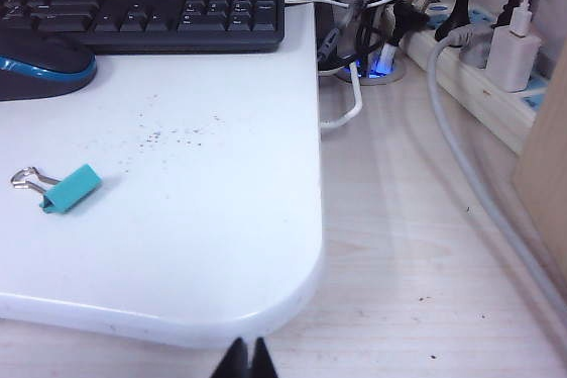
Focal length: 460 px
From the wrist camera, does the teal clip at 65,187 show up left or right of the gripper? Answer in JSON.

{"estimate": "left"}

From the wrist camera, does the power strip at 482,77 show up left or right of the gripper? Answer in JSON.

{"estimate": "right"}

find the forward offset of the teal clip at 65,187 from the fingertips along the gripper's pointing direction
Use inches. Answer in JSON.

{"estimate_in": 4.7}

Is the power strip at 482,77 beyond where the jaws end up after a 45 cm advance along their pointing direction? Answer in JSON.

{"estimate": false}

